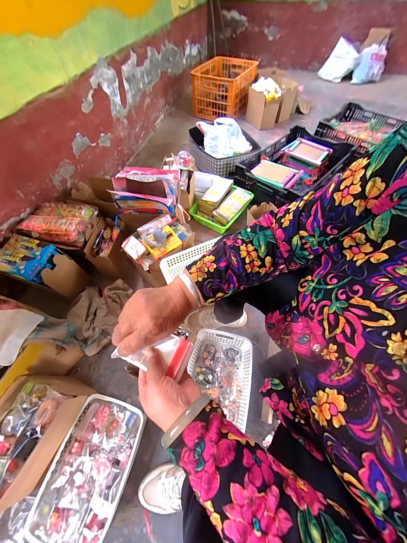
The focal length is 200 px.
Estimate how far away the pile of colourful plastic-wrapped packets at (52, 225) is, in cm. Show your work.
Endpoints: (17, 225), (89, 235)
Real size ≈ 29.9 cm
Size in the image = √((89 - 17)² + (235 - 225)²) = 73 px
Distance = focal length · real size / size in the image = 200 · 29.9 / 73 = 81.9 cm
